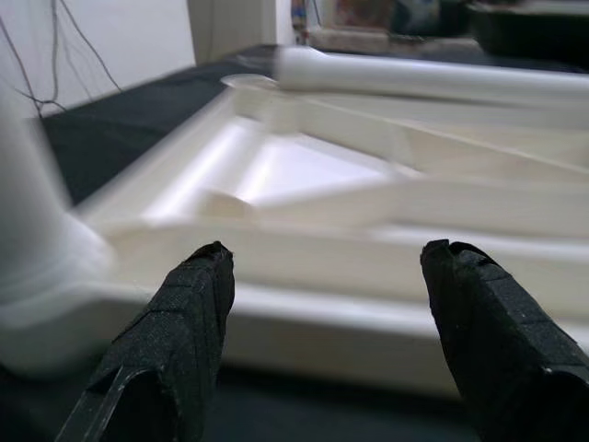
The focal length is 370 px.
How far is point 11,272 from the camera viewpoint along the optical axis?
14.5 centimetres

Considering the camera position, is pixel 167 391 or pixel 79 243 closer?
pixel 167 391

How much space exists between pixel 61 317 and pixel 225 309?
0.104m

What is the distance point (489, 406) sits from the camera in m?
0.071

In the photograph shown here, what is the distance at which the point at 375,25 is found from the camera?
103.7 cm

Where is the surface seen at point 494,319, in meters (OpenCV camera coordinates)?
(0.036, 0.019, 0.069)

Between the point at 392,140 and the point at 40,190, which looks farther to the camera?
the point at 392,140

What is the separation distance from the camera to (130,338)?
2.58 inches

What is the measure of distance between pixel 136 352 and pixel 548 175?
26.4 centimetres

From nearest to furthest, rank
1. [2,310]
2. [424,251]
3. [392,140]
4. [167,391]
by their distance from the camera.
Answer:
[167,391]
[424,251]
[2,310]
[392,140]

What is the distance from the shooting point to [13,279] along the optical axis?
5.76 inches

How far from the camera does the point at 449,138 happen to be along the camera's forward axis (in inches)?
10.95

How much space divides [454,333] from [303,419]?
0.249 feet

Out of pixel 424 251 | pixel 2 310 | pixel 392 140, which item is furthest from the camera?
pixel 392 140

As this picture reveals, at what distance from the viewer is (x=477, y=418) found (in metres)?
0.074

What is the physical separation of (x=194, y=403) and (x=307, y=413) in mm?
78

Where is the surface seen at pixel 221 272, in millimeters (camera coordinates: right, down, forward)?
(-19, 13, 93)

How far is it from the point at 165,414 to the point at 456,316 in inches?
2.44

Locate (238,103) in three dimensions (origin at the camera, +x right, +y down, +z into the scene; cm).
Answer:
(-6.1, -12.0, 39.1)

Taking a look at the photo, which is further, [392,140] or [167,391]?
[392,140]

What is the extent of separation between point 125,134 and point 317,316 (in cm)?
36.5

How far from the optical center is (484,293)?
7.4 cm

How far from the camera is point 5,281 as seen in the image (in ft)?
0.475
